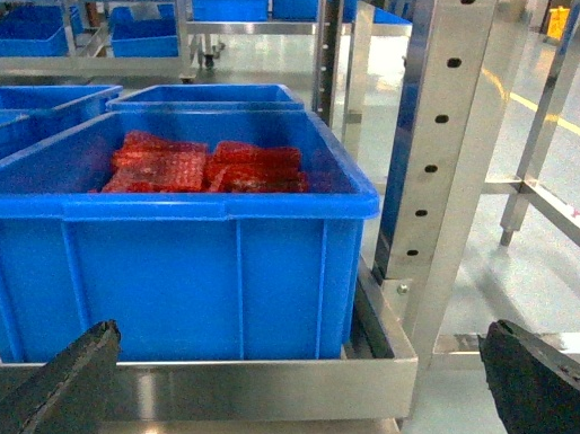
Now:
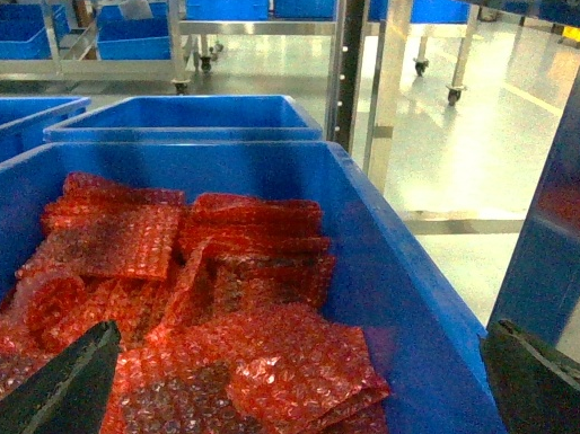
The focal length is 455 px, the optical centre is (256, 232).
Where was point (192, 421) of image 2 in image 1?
hidden
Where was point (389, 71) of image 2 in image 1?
[358, 65]
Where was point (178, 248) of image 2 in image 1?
[206, 176]
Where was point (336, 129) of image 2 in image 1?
[319, 110]
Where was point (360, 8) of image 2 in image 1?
[336, 15]
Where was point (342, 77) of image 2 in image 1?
[323, 69]
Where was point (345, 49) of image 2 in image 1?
[325, 46]
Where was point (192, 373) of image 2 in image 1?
hidden
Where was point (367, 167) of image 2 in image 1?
[343, 139]
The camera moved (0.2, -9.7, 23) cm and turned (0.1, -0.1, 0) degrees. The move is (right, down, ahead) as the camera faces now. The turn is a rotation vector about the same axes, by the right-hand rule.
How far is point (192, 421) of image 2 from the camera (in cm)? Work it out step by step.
In image 1: hidden, so can't triangulate
Estimated depth ≈ 23.5 cm
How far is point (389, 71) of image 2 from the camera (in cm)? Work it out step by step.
In image 1: (358, 65)
Lens distortion: small
With the camera's turn undone = (358, 65) rotated by (-0.1, 0.1, 0) degrees = (359, 66)
Shift in x = 359 − 389 = -30 px
Pixels from centre = 359 − 256 = 103 px
Depth = (focal length × move right − pixels from centre × move ahead) / shift = (455 × 0.2 − 103 × 23) / (-30) = (91 − 2369) / (-30) = -2278 / (-30) = 75.9 cm
